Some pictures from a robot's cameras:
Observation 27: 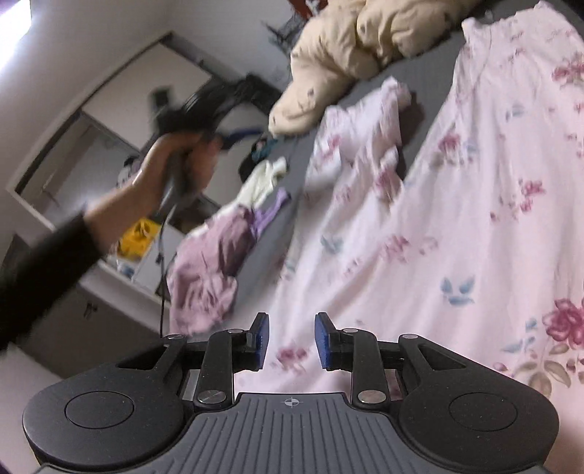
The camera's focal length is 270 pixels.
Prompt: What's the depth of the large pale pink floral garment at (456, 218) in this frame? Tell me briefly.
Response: About 0.17 metres from the camera.

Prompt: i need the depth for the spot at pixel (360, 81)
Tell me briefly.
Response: That's 0.61 metres.

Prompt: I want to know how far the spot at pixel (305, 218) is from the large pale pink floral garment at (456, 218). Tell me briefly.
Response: Straight line: 0.23 metres.

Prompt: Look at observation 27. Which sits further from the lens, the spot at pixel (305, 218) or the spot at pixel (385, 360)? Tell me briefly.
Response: The spot at pixel (305, 218) is farther.

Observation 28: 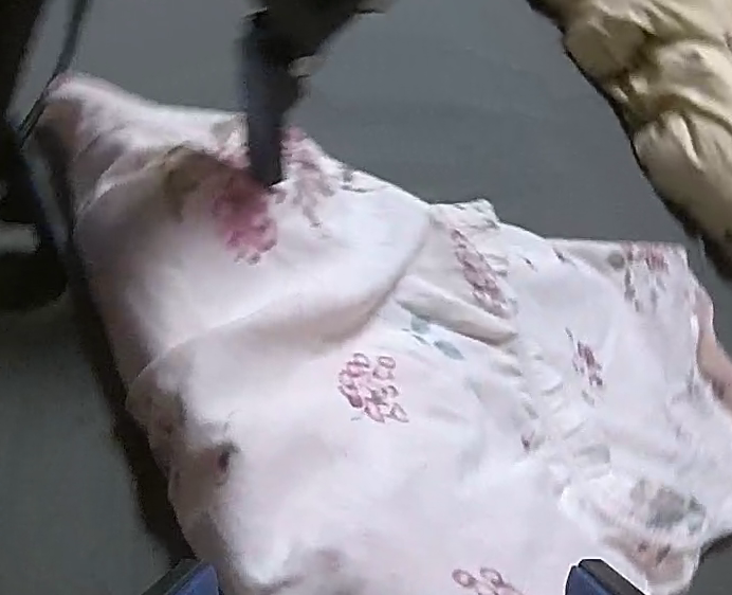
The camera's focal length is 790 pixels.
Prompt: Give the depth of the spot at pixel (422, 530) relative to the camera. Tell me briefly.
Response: Depth: 0.20 metres.

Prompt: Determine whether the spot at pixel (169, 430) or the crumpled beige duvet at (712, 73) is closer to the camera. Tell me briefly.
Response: The spot at pixel (169, 430), I think.

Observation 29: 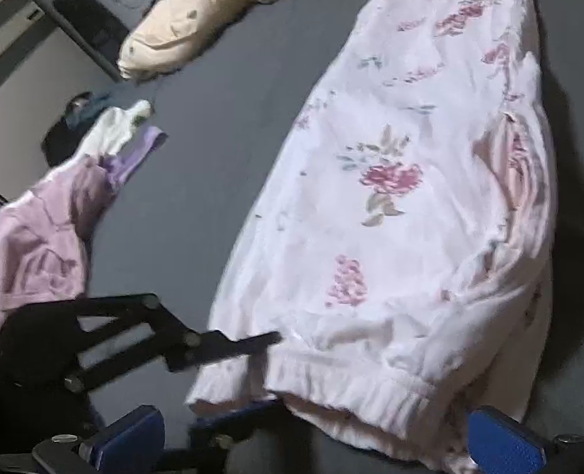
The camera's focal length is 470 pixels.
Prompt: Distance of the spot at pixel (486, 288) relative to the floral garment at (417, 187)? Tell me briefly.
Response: About 0.10 metres apart.

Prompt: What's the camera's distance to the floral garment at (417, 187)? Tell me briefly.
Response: 0.28 metres or so.

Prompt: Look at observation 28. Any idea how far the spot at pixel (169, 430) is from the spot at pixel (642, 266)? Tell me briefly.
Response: Looks like 0.39 metres.

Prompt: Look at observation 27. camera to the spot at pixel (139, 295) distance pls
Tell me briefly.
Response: Somewhere near 2.00 metres.

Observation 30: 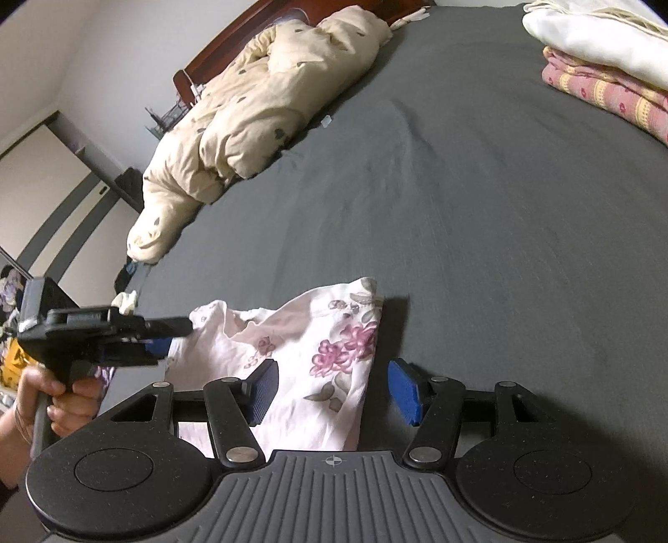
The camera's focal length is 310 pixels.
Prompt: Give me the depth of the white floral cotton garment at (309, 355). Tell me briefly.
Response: Looks like 0.20 metres.

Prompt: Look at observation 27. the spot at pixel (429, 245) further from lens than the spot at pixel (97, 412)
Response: yes

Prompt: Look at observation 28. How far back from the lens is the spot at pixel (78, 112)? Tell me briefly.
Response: I'd estimate 0.23 metres.

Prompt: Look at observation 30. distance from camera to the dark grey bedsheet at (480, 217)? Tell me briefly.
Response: Estimated at 0.18 metres.

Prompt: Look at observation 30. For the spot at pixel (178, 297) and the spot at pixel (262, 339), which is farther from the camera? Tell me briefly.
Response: Looks like the spot at pixel (178, 297).

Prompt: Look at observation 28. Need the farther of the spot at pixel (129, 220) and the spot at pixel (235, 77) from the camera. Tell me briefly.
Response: The spot at pixel (235, 77) lies farther out.

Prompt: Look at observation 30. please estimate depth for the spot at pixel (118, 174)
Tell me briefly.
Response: 2.06 metres, roughly.

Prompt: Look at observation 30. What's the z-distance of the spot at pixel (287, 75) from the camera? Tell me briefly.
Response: 0.51 metres, roughly.

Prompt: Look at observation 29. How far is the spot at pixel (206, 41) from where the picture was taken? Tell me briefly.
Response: 0.90 metres or so.

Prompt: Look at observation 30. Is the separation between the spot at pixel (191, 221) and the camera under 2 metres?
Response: yes

